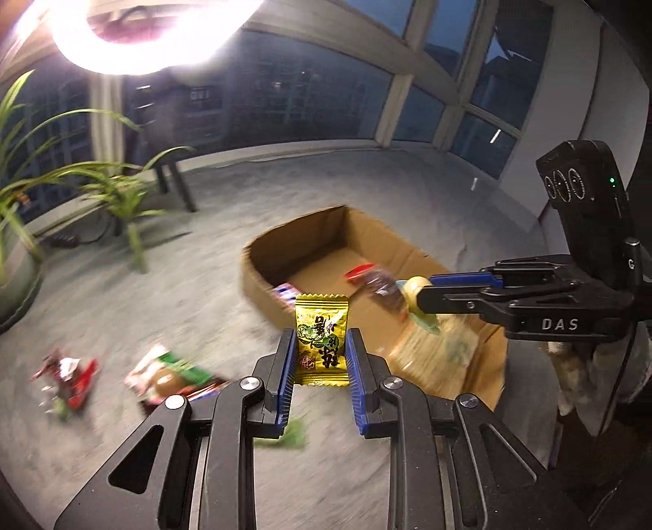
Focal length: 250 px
The estimated depth of point (265, 73) from the camera is 42cm.
distance from point (354, 322) to point (403, 189) is roughly 46cm
The scene depth at point (354, 322) is 26cm.
The z-distance from the camera to point (492, 235) is 56cm.
